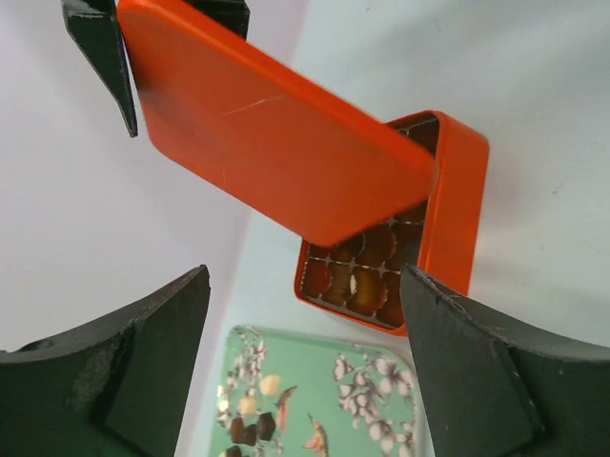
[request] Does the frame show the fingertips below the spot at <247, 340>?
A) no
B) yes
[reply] A
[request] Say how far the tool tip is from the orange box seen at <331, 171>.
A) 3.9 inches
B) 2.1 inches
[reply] A
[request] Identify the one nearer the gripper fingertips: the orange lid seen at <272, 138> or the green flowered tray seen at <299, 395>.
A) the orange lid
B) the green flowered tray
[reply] A
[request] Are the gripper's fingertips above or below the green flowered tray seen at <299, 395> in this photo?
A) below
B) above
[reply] B
